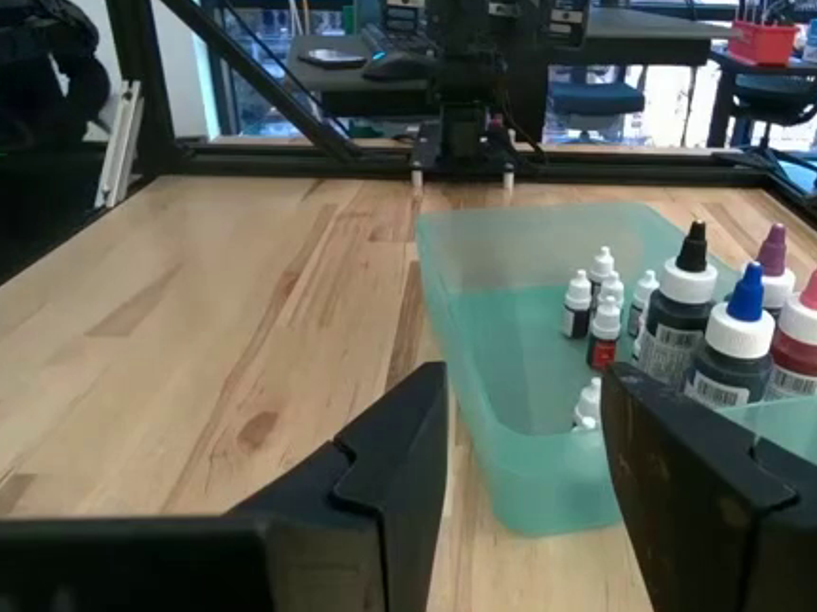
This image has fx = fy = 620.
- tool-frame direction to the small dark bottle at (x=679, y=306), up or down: down
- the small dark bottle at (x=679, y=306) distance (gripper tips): 22.6 cm
